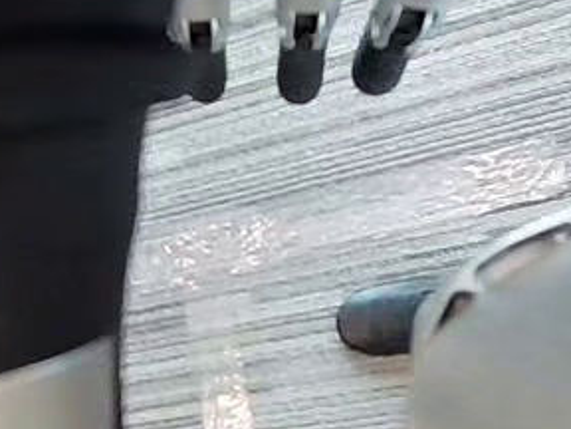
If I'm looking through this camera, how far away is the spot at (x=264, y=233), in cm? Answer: 60
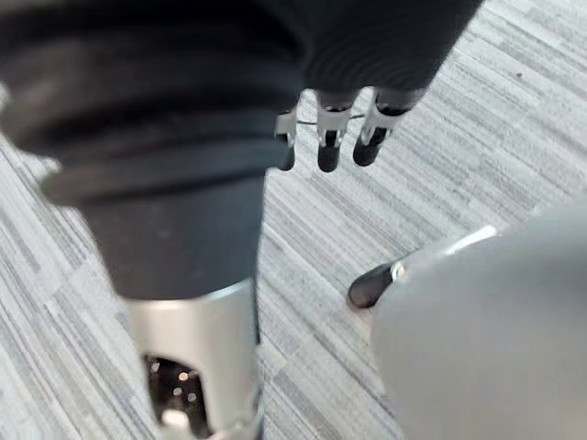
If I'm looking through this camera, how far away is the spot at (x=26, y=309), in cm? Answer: 75
